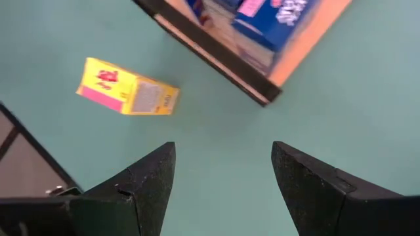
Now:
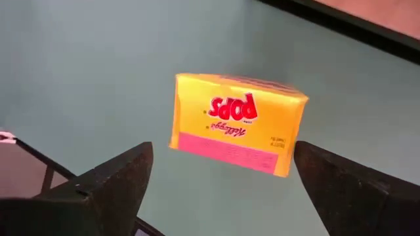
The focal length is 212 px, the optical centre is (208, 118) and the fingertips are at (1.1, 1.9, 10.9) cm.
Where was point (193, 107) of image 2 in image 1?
[90, 74]
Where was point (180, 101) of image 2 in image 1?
[85, 71]
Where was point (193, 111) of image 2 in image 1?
[90, 76]
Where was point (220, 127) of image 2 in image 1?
[101, 84]
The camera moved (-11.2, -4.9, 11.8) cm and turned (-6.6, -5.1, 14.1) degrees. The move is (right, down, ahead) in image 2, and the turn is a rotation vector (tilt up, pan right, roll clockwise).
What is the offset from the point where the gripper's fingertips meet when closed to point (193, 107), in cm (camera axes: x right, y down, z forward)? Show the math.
Match in image 1: (90, 74)
Lens distortion: small
Without the rotation = (90, 74) rotated by (6.6, 5.1, -14.1) degrees = (101, 78)
Parallax in x = 101 - 193 = -92 px
Pixels from centre = 101 - 208 = -107 px
Depth = (focal length * move right - pixels from centre * move ahead) / parallax = (212 * (-11.2) - (-107) * 11.8) / (-92) = (-2374.4 - (-1262.6)) / (-92) = -1111.8 / (-92) = 12.1 cm
Right of the camera = (x - centre x) * depth / focal length = (193 - 208) * 12.1 / 212 = -0.9 cm
Down from the camera = (y - centre y) * depth / focal length = (107 - 118) * 12.1 / 212 = -0.6 cm
From the fingertips = (right, down, depth) - fingertips = (-0.9, -0.6, 12.1) - (1.1, 1.9, 10.9) = (-2.0, -2.5, 1.2) cm
If I closed now, would that point be between the fingertips? no
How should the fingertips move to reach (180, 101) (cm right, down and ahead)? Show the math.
Match in image 1: (85, 71)
Lens distortion: small
Without the rotation = (85, 71) rotated by (6.6, 5.1, -14.1) degrees = (96, 77)
Parallax in x = 96 - 180 = -84 px
Pixels from centre = 96 - 208 = -112 px
Depth = (focal length * move right - pixels from centre * move ahead) / parallax = (212 * (-11.2) - (-112) * 11.8) / (-84) = (-2374.4 - (-1321.6)) / (-84) = -1052.8 / (-84) = 12.5 cm
Right of the camera = (x - centre x) * depth / focal length = (180 - 208) * 12.5 / 212 = -1.7 cm
Down from the camera = (y - centre y) * depth / focal length = (101 - 118) * 12.5 / 212 = -1.0 cm
From the fingertips = (right, down, depth) - fingertips = (-1.7, -1.0, 12.5) - (1.1, 1.9, 10.9) = (-2.8, -2.9, 1.6) cm
If I closed now, would that point be between the fingertips? no
